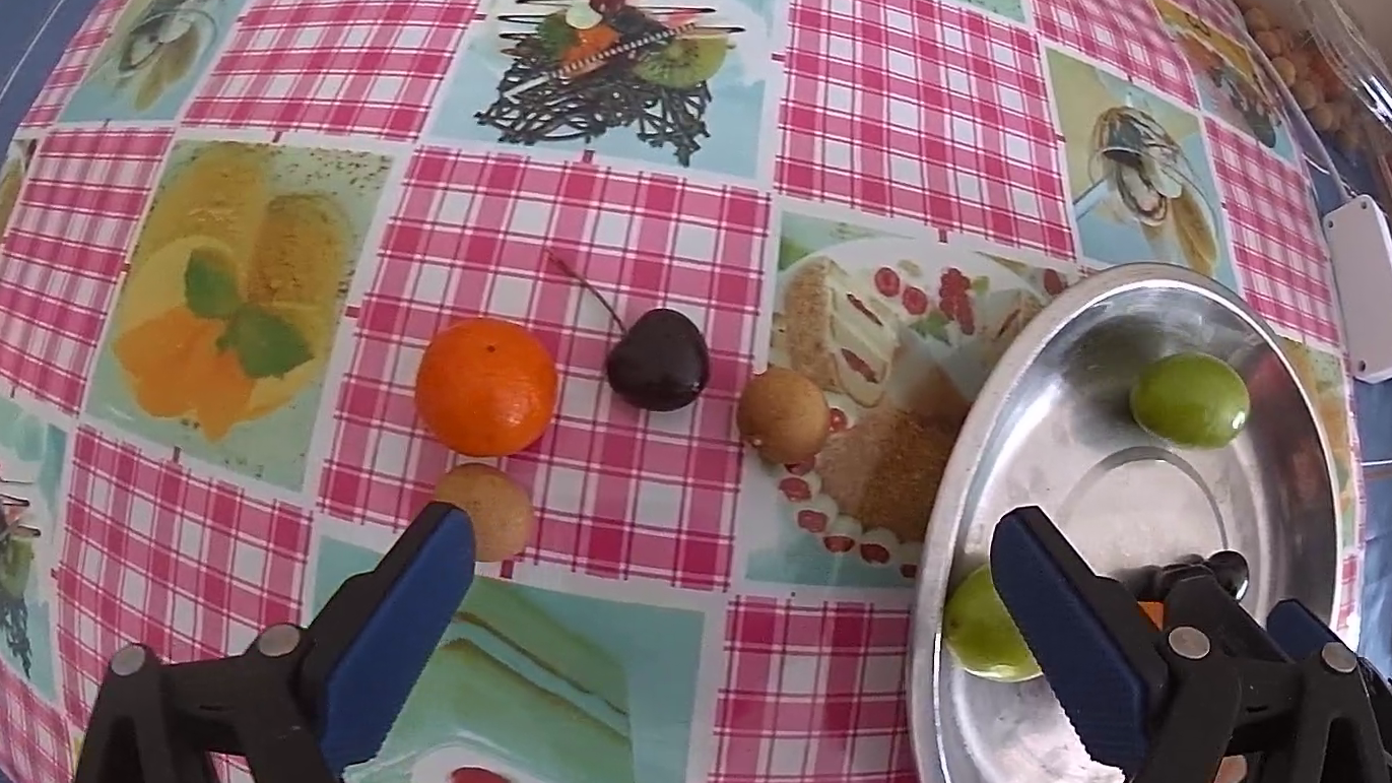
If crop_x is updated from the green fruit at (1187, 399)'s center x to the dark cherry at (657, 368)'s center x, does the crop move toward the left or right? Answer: left
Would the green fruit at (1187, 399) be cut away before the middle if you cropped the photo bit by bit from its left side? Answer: no
